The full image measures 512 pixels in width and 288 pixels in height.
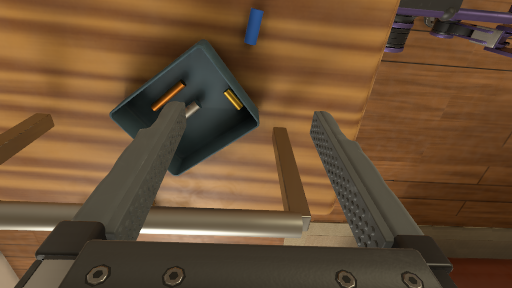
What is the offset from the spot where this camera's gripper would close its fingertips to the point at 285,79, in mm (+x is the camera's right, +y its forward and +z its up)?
(46, 202, 76)

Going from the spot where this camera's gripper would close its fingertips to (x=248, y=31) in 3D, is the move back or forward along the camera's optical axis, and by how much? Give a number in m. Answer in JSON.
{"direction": "forward", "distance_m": 0.156}

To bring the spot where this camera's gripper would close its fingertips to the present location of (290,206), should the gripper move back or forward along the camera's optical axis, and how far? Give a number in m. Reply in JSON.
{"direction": "forward", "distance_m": 0.073}

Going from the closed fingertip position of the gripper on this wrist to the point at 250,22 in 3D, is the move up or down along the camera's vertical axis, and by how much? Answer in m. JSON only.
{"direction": "up", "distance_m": 0.133}

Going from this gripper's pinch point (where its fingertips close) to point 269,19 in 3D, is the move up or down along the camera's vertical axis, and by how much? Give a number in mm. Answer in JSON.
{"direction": "up", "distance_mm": 142}

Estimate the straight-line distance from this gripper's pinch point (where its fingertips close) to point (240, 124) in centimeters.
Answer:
22.9

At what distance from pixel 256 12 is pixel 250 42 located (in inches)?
1.37

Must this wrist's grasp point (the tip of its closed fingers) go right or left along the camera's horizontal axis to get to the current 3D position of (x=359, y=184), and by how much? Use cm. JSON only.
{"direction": "right", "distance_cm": 4.5}

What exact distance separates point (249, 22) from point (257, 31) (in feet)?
0.047

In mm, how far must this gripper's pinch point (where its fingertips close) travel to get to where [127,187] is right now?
93

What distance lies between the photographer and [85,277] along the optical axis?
0.052 meters

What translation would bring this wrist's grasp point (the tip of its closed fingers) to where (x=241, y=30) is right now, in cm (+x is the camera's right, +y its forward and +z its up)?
(-1.5, 16.7, 13.0)

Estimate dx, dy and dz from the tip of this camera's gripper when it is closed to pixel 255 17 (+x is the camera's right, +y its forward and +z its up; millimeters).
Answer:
(3, 146, 136)

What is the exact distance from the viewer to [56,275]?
60 mm

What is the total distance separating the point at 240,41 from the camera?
34.2cm

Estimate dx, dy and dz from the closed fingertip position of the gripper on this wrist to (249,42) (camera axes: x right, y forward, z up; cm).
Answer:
(-0.4, 16.0, 11.2)

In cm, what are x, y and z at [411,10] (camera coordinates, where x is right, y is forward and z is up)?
(35.1, 58.5, 30.2)

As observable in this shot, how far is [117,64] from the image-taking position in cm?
35.2

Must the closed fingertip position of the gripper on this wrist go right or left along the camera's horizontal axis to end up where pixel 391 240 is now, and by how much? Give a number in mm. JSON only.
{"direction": "right", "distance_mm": 46}

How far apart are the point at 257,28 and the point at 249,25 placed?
10 mm
